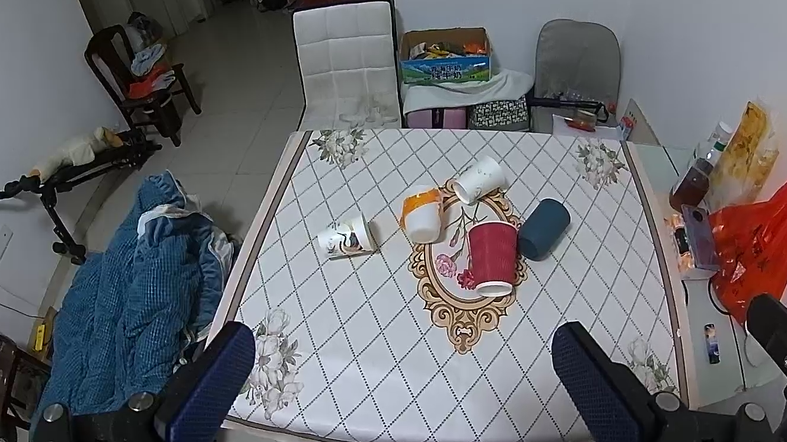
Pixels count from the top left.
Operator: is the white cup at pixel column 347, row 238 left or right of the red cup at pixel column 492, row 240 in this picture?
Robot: left
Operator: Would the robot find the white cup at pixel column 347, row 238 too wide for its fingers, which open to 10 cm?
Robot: no
